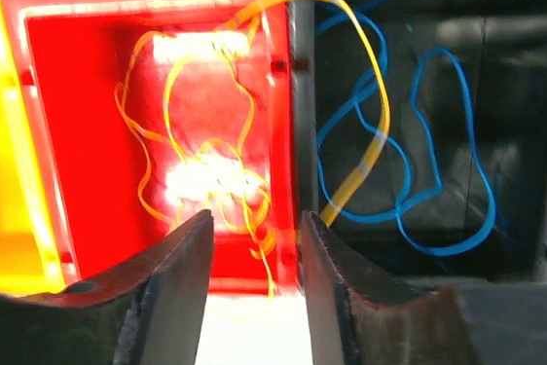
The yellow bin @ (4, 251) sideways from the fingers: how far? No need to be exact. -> Maybe 18 cm left.
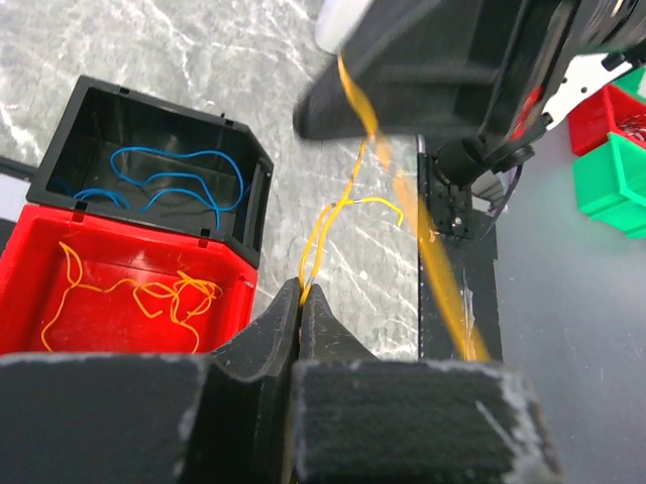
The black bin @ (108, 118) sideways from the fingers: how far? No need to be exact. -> Maybe 19 cm left.
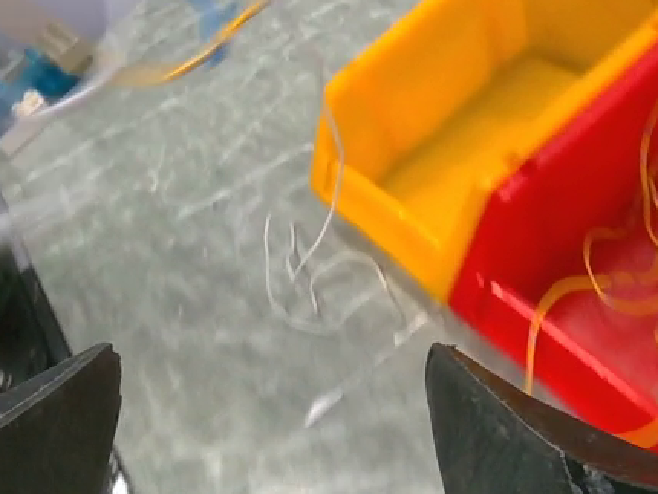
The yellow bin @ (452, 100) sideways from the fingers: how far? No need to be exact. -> Maybe 10 cm right.
